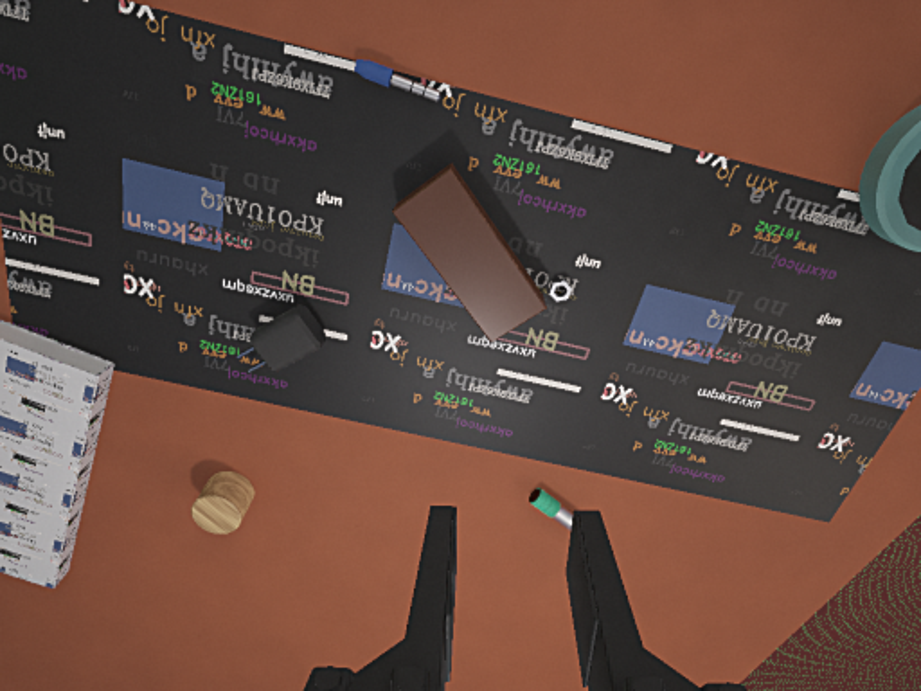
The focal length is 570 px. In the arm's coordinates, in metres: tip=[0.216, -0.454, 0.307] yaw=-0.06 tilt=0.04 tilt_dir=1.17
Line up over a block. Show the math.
Block: pixel (470, 254)
Spot straight below the gripper: (492, 268)
Offset right in the image ~ -0.014 m
Offset up in the image ~ 0.008 m
Image right, in the arm's axes = (cos(yaw), sin(yaw)) = (cos(-0.06), sin(-0.06)) = (0.998, -0.060)
Image up, in the arm's axes = (-sin(yaw), cos(yaw)) = (0.060, 0.998)
Move = offset right * image right + offset up * image up = -0.014 * (0.998, -0.060) + 0.008 * (0.060, 0.998) = (-0.013, 0.009) m
Goal = tip + move = (0.216, -0.454) + (-0.013, 0.009) = (0.203, -0.445) m
Length of the move = sqrt((-0.013)**2 + 0.009**2) = 0.016 m
Lined up before the move (within 0.02 m)? 0.016 < 0.02, so yes
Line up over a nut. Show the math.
Nut: pixel (560, 296)
Spot straight below the gripper: (492, 268)
Offset right in the image ~ 0.048 m
Offset up in the image ~ -0.026 m
Image right, in the arm's axes = (cos(yaw), sin(yaw)) = (cos(-0.06), sin(-0.06)) = (0.998, -0.060)
Image up, in the arm's axes = (-sin(yaw), cos(yaw)) = (0.060, 0.998)
Move = offset right * image right + offset up * image up = 0.048 * (0.998, -0.060) + (-0.026) * (0.060, 0.998) = (0.046, -0.029) m
Goal = tip + move = (0.216, -0.454) + (0.046, -0.029) = (0.262, -0.483) m
Length of the move = sqrt(0.046**2 + (-0.029)**2) = 0.054 m
Lined up before the move (within 0.02 m)? 0.054 >= 0.02, so no
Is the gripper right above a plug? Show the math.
Plug: pixel (394, 80)
Spot straight below the gripper: (492, 268)
Offset right in the image ~ -0.059 m
Offset up in the image ~ 0.107 m
Image right, in the arm's axes = (cos(yaw), sin(yaw)) = (cos(-0.06), sin(-0.06)) = (0.998, -0.060)
Image up, in the arm's axes = (-sin(yaw), cos(yaw)) = (0.060, 0.998)
Move = offset right * image right + offset up * image up = -0.059 * (0.998, -0.060) + 0.107 * (0.060, 0.998) = (-0.052, 0.110) m
Goal = tip + move = (0.216, -0.454) + (-0.052, 0.110) = (0.164, -0.344) m
Length of the move = sqrt((-0.052)**2 + 0.110**2) = 0.122 m
Lined up (within 0.02 m)? 0.122 >= 0.02, so no
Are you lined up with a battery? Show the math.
Battery: pixel (551, 508)
Spot straight below the gripper: (492, 268)
Offset right in the image ~ 0.053 m
Offset up in the image ~ -0.201 m
Image right, in the arm's axes = (cos(yaw), sin(yaw)) = (cos(-0.06), sin(-0.06)) = (0.998, -0.060)
Image up, in the arm's axes = (-sin(yaw), cos(yaw)) = (0.060, 0.998)
Move = offset right * image right + offset up * image up = 0.053 * (0.998, -0.060) + (-0.201) * (0.060, 0.998) = (0.041, -0.204) m
Goal = tip + move = (0.216, -0.454) + (0.041, -0.204) = (0.257, -0.658) m
Length of the move = sqrt(0.041**2 + (-0.204)**2) = 0.208 m
Lined up (within 0.02 m)? 0.208 >= 0.02, so no
